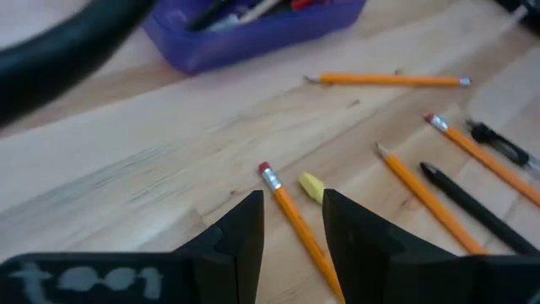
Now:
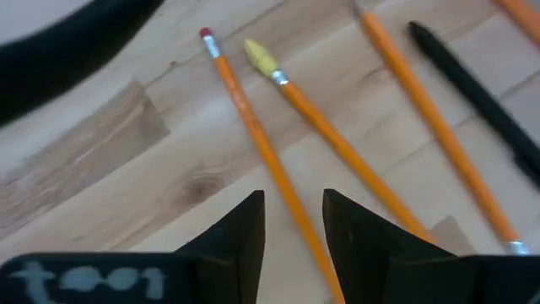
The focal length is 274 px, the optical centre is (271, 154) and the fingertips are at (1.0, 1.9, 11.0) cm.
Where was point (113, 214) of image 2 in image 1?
out of view
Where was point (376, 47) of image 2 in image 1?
[402, 181]
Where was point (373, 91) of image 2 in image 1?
[410, 217]
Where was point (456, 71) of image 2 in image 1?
[463, 196]
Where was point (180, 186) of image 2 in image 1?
out of view
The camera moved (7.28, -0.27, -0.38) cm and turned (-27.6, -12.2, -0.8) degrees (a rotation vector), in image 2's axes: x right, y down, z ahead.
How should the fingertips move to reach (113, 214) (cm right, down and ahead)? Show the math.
Same point in image 1: out of view, so can't triangulate
Depth by eye ≈ 16.1 cm
Right of the camera = (x − centre x) × depth ÷ focal length = (113 − 271) × 16.1 ÷ 274 = -9.3 cm
Down from the camera = (y − centre y) × depth ÷ focal length = (214 − 154) × 16.1 ÷ 274 = 3.5 cm
Offset = (right, down, depth) − fingertips = (-9.3, 3.5, 16.1) − (1.0, 1.9, 11.0) = (-10.3, 1.6, 5.1) cm
Between the fingers? no
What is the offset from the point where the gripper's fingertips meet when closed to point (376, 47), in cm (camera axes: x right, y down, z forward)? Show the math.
Same point in image 1: (402, 181)
Lens distortion: small
With the camera's turn undone = (402, 181) rotated by (27.6, 12.2, 0.8) degrees = (499, 39)
Parallax in x = 499 − 376 = 123 px
Pixels from centre = 499 − 271 = 228 px
Depth = (focal length × move right − pixels from centre × move ahead) ÷ parallax = (274 × 7.28 − 228 × (-0.38)) ÷ 123 = (1994.72 − (-86.64)) ÷ 123 = 2081.36 ÷ 123 = 16.9 cm
Right of the camera = (x − centre x) × depth ÷ focal length = (376 − 271) × 16.9 ÷ 274 = 6.5 cm
Down from the camera = (y − centre y) × depth ÷ focal length = (47 − 154) × 16.9 ÷ 274 = -6.6 cm
Offset = (right, down, depth) − fingertips = (6.5, -6.6, 16.9) − (1.0, 1.9, 11.0) = (5.5, -8.5, 5.9) cm
Between the fingers? no
